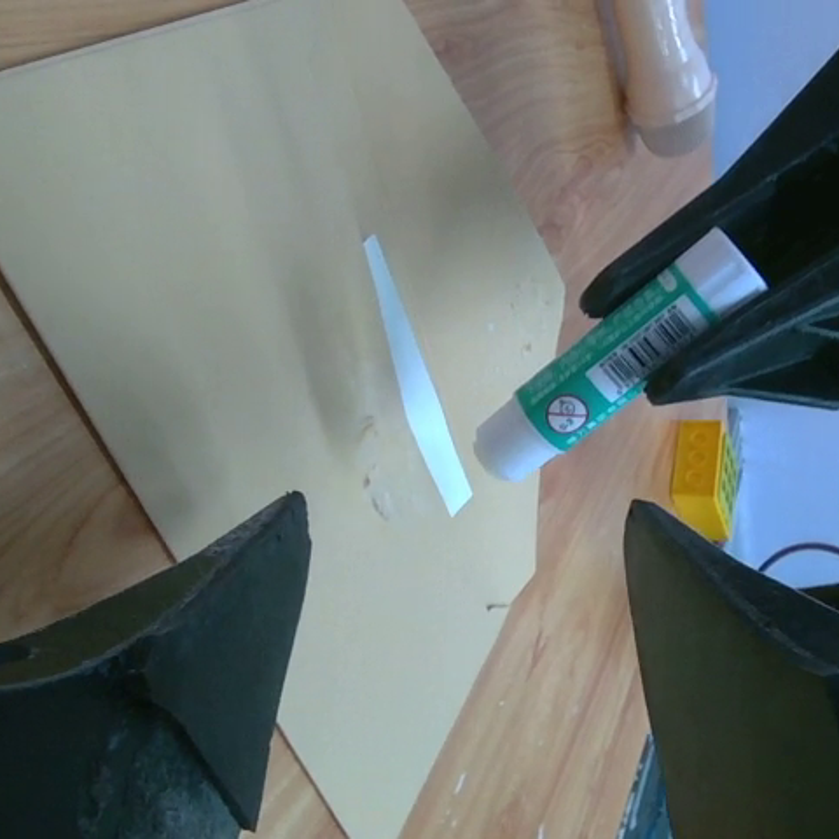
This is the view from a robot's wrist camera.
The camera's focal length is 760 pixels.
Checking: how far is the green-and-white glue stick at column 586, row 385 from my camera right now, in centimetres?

About 17.2 cm from the camera.

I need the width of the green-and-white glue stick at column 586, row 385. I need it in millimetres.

About 18 mm.

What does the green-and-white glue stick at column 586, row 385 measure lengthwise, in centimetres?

Probably 7.5 cm.

